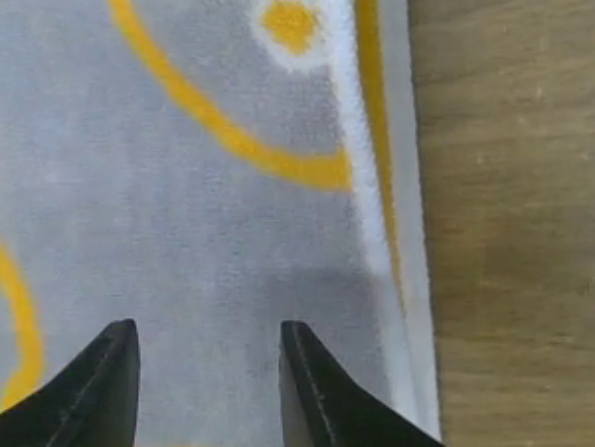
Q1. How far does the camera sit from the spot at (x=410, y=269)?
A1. 17.7 cm

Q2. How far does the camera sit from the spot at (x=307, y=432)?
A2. 9.5 cm

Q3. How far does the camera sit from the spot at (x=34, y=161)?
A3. 19.4 cm

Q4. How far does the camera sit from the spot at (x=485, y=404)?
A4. 18.2 cm

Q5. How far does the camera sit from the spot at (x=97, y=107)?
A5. 18.2 cm

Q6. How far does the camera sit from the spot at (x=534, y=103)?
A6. 16.3 cm

